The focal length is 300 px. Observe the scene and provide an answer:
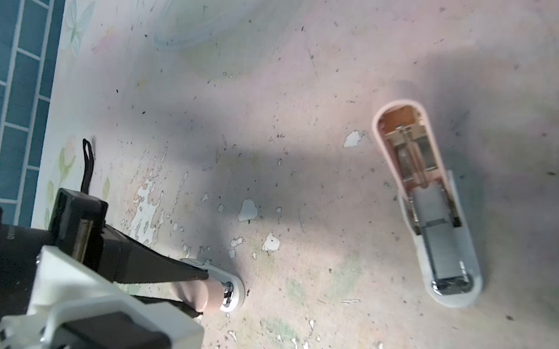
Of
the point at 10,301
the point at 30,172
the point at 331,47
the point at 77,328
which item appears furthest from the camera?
the point at 30,172

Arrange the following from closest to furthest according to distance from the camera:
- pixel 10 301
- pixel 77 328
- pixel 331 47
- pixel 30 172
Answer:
pixel 77 328 → pixel 10 301 → pixel 331 47 → pixel 30 172

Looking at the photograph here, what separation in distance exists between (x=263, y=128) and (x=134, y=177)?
190 mm

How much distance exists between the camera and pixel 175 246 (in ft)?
0.974

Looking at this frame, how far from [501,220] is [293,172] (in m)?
0.131

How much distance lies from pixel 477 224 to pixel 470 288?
3.3cm

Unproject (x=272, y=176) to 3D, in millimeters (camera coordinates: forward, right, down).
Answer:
(246, -5, 3)

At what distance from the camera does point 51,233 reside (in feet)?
0.491

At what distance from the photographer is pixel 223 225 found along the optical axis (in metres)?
0.266

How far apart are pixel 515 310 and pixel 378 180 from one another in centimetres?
9.5

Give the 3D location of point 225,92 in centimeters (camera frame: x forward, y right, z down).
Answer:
(29.4, -5.0, -6.9)

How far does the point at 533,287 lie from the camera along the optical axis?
14.6 cm

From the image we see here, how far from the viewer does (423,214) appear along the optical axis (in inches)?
6.41

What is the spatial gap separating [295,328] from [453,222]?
12.4 cm

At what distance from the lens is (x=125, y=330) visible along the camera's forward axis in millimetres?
96

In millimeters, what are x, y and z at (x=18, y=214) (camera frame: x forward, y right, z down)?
(549, -482, 71)

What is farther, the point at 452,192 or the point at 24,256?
the point at 452,192

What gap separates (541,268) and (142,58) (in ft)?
1.381

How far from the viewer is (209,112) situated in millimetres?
302

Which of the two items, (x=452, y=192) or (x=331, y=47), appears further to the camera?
(x=331, y=47)

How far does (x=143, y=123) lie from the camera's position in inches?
14.35

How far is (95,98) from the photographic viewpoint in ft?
1.460

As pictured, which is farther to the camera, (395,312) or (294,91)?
(294,91)
